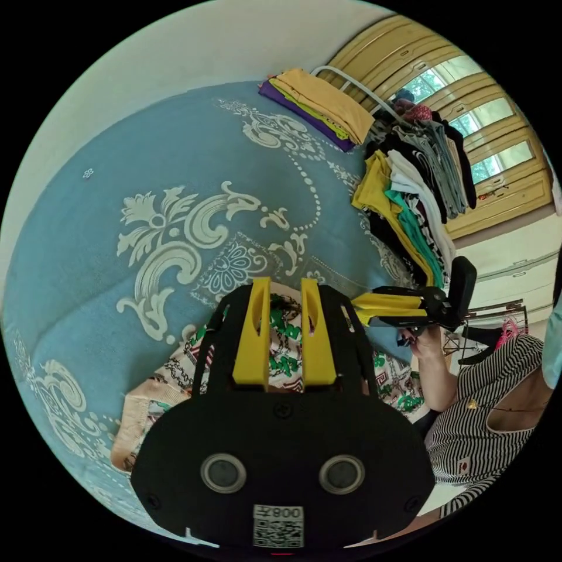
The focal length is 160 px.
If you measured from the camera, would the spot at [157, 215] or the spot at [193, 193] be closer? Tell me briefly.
Looks like the spot at [157, 215].
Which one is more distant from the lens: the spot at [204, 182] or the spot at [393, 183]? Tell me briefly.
The spot at [393, 183].
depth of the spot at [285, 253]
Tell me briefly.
About 26.2 cm.
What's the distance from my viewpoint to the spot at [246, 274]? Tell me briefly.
Close to 22.8 cm.
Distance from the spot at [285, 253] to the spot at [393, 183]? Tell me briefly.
I get 31.4 cm.
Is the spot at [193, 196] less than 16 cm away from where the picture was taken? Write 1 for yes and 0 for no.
0
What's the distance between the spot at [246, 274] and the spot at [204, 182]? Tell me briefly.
approx 17.0 cm
